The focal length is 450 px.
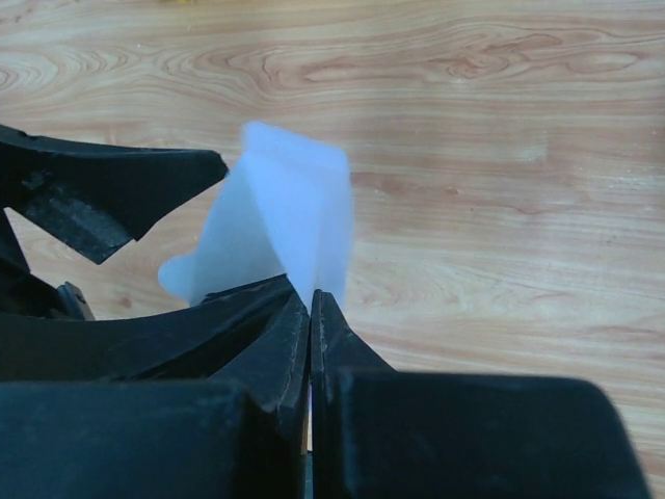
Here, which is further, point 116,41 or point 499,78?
point 116,41

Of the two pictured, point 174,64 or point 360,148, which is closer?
point 360,148

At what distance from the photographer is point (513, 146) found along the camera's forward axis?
1.164 feet

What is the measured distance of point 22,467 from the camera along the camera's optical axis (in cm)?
3.0

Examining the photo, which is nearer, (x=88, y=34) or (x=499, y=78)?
(x=499, y=78)

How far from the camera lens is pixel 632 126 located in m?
0.329

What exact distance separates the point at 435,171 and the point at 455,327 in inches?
5.25

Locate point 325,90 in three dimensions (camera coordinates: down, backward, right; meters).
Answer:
(-0.142, -0.398, -0.006)

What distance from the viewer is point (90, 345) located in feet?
0.313

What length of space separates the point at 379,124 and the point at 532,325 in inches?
8.20

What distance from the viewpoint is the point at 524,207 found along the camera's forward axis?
0.357 meters

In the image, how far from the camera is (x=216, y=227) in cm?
14.7

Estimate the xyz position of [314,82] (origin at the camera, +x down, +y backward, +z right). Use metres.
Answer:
(-0.151, -0.401, -0.017)

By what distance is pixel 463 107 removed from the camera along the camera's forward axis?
14.30 inches

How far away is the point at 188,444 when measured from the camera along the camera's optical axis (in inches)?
1.22

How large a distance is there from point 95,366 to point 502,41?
1.201ft

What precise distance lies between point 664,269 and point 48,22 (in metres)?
0.652
